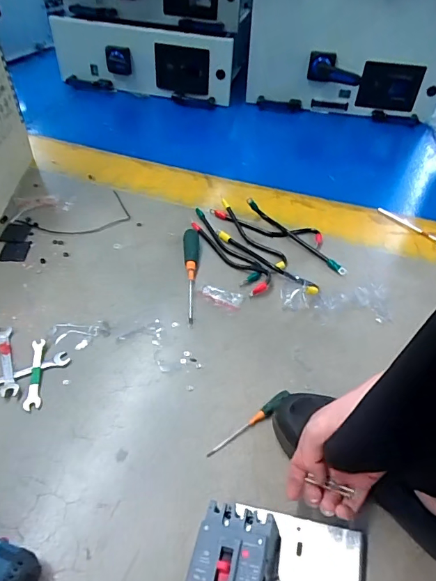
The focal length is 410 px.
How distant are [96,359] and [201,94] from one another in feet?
3.116

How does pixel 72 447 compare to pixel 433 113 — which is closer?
pixel 72 447

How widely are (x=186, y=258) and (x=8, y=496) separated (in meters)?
0.466

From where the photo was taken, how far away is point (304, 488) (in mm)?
462

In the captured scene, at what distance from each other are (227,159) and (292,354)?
2.832ft

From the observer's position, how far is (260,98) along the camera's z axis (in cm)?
127.9

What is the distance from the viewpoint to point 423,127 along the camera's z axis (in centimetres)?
122.1

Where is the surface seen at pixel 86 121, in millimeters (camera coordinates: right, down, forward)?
(-431, -551, 1337)

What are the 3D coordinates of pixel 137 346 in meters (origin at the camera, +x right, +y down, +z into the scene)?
(-0.132, 0.092, 0.670)

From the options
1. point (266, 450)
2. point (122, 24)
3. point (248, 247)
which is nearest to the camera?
point (266, 450)

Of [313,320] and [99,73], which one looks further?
[99,73]

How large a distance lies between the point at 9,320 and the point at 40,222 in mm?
264

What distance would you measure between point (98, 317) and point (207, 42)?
914mm

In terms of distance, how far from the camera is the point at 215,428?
57.9 cm

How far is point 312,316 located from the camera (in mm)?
719

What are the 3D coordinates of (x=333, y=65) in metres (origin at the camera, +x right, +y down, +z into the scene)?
(0.331, -0.643, 1.169)

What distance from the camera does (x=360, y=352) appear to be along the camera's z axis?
2.148 feet

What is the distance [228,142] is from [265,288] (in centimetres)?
74.6

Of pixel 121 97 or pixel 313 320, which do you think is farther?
pixel 121 97

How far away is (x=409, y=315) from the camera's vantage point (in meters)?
0.701

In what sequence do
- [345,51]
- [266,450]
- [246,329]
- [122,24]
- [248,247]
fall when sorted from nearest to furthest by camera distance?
[266,450] → [246,329] → [248,247] → [345,51] → [122,24]

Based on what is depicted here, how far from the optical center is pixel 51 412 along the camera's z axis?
587 millimetres

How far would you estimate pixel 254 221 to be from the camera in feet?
2.923
